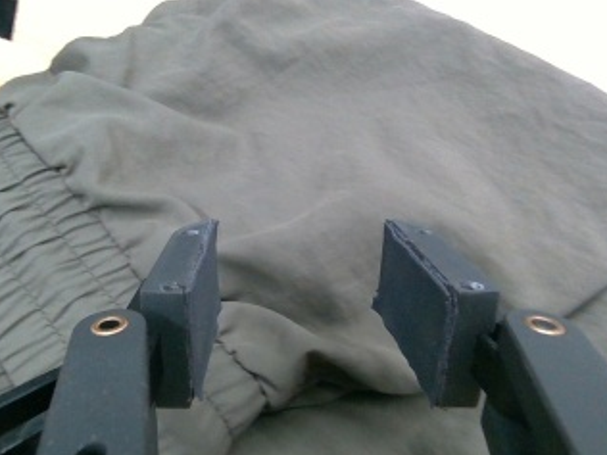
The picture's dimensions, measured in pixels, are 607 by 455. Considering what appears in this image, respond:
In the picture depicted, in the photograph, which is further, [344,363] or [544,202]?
[544,202]

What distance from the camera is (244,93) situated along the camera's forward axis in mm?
209

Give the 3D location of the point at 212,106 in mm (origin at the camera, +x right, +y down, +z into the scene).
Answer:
(-45, -59, 202)

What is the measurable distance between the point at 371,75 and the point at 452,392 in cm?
17.8

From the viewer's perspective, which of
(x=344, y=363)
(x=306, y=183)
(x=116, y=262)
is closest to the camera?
(x=344, y=363)

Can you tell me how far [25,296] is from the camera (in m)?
0.13

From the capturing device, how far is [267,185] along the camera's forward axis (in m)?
0.18

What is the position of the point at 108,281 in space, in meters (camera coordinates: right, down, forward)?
(-0.065, 0.018, 0.133)

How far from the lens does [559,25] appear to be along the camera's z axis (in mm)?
274

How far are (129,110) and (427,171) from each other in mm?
132

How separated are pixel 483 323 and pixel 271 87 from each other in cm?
17.4

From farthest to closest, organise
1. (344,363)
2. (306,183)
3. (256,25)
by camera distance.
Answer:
(256,25)
(306,183)
(344,363)

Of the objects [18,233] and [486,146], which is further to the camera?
[486,146]

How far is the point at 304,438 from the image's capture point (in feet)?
0.33

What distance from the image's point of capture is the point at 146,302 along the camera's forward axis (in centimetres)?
6.6

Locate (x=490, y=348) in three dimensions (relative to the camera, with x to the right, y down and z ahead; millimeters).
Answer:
(29, 19, 69)

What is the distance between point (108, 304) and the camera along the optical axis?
0.12 m

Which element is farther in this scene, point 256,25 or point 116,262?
point 256,25

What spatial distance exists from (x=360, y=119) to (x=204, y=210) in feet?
0.29

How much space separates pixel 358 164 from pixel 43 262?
12.7 centimetres

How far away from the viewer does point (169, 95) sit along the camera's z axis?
197 millimetres

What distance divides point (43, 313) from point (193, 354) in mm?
87

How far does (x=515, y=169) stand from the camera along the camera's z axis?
0.19 m
